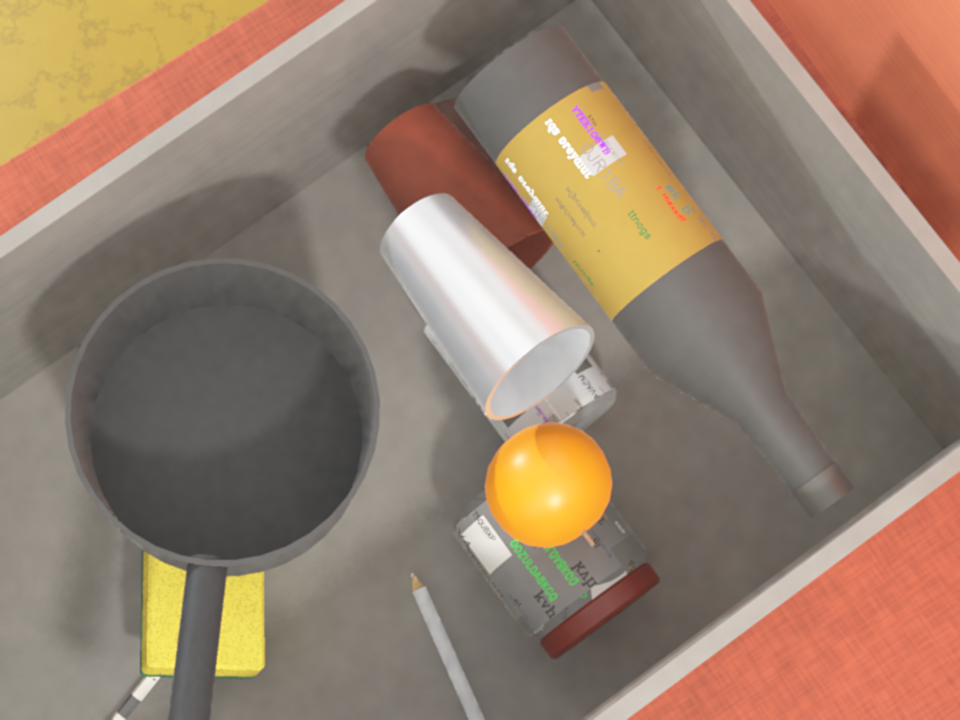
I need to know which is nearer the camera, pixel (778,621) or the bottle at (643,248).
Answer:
The bottle at (643,248).
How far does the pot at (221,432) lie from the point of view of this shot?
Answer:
113.4 centimeters.
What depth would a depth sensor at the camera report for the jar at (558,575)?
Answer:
112.1 centimeters.
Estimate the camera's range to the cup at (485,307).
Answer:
102.6 centimeters.
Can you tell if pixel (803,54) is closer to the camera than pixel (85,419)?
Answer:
No.
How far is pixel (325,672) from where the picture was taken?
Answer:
119.8 centimeters.
